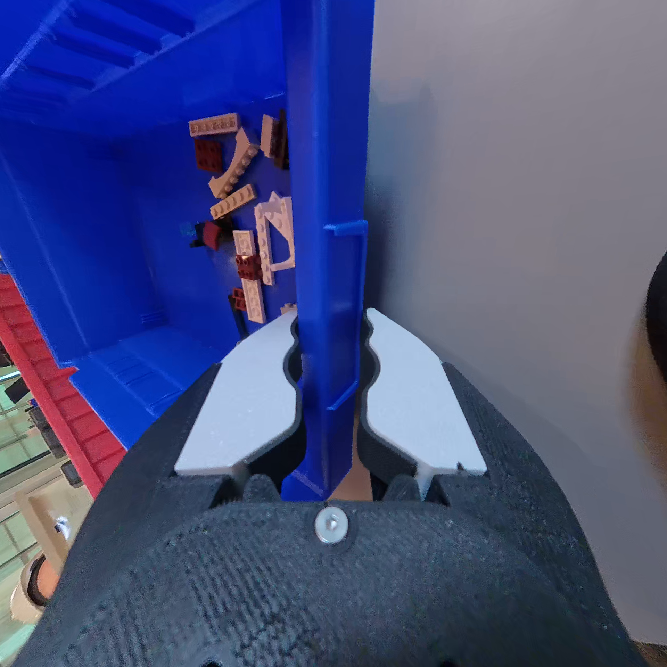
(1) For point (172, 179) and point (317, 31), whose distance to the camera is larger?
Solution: point (172, 179)
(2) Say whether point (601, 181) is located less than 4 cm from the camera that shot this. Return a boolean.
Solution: false
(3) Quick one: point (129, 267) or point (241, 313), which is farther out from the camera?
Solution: point (129, 267)
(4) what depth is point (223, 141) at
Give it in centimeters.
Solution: 16.7 cm
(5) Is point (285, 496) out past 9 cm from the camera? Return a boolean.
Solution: true
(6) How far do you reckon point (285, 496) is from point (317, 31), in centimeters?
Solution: 18.7 cm
